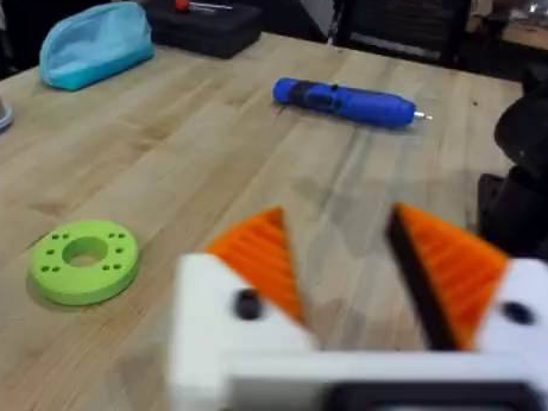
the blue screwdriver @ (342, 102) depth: 0.62 m.
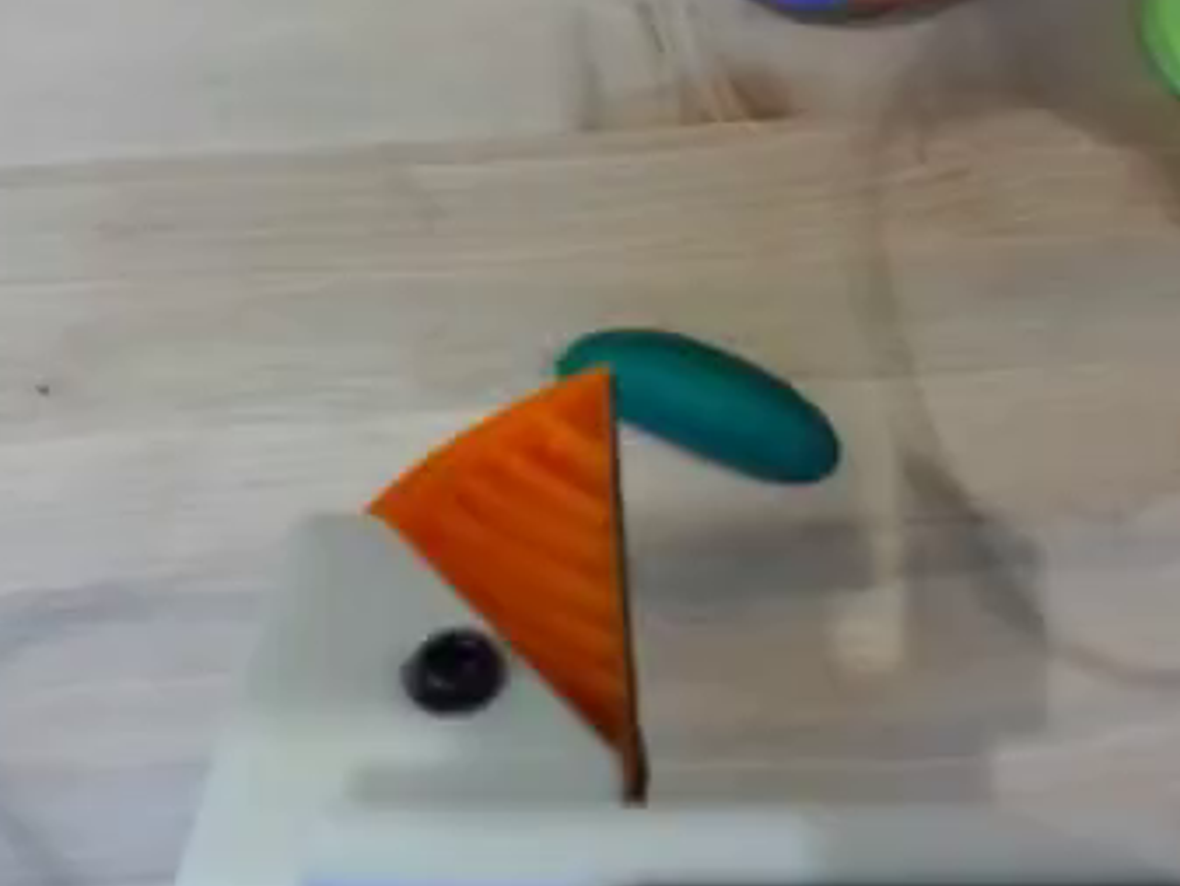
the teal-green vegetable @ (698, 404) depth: 0.39 m.
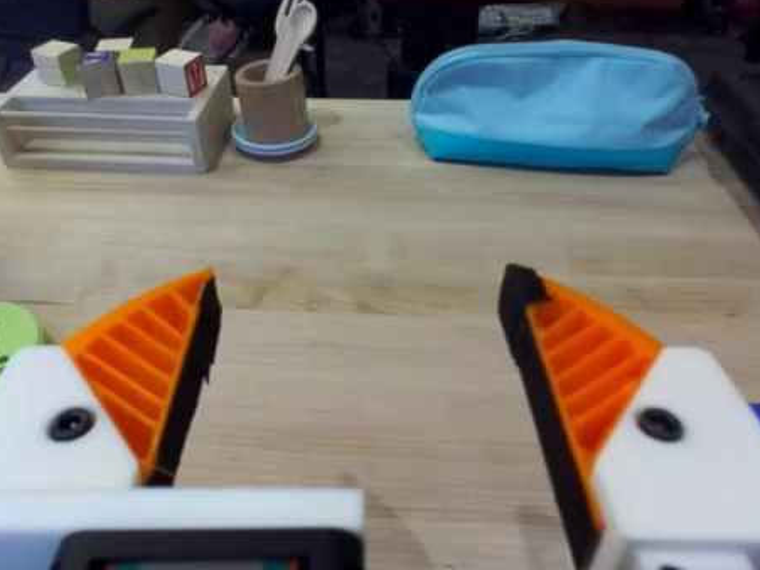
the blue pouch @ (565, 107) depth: 0.50 m.
